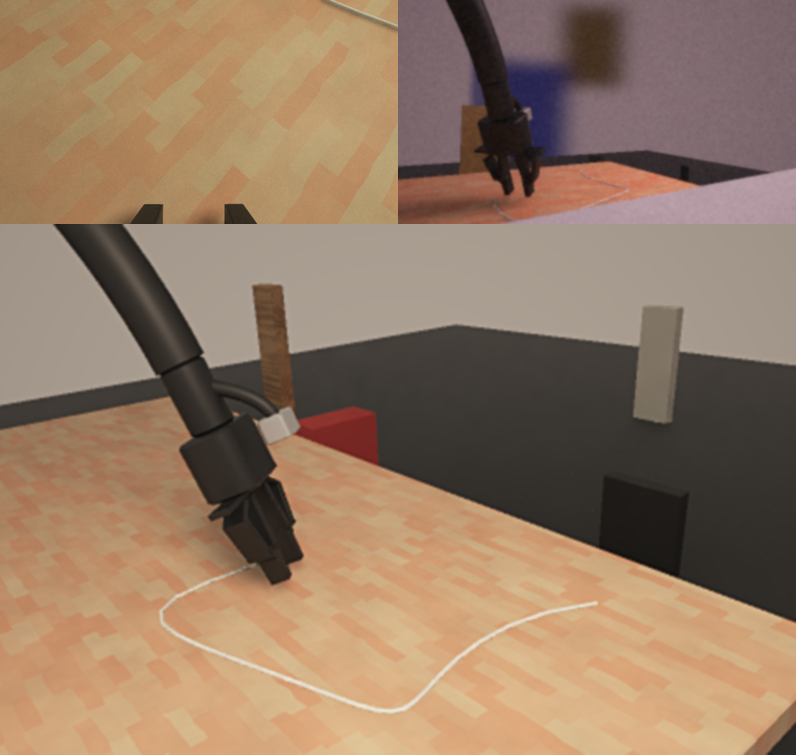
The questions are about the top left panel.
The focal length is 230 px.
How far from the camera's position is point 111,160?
0.141 metres

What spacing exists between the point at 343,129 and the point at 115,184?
6.11 inches

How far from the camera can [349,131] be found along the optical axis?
0.514 feet

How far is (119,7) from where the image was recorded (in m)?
0.187

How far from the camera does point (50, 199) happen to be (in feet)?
0.431

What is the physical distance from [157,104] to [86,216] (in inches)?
3.11

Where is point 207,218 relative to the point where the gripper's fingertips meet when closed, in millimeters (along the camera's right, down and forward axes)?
(8, 3, 12)

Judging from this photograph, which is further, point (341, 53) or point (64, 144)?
point (341, 53)

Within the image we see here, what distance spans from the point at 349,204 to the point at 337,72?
0.312 feet

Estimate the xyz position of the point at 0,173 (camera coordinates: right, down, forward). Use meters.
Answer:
(-0.118, 0.037, 0.135)

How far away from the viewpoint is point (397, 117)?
0.533 feet

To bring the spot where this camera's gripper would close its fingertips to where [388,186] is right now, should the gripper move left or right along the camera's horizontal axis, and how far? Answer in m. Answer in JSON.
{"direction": "right", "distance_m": 0.124}

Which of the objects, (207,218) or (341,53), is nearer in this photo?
(207,218)

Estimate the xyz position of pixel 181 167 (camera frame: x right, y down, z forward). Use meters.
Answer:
(-0.011, 0.035, 0.142)

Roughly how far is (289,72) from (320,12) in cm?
7.2

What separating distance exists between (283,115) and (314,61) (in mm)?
55

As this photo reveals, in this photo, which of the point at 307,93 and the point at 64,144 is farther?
the point at 307,93

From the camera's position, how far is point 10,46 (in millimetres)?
168

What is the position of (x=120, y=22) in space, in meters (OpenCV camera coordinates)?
(-0.063, -0.071, 0.181)

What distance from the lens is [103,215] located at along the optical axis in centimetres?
13.0

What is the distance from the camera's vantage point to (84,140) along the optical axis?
5.71 inches

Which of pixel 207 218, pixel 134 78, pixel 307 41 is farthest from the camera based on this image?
pixel 307 41

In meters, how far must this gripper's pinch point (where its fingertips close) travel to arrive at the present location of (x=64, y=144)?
0.094

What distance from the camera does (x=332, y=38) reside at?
18.7 cm

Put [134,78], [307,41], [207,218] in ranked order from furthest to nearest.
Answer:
[307,41]
[134,78]
[207,218]

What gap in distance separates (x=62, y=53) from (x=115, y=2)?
2.41 inches
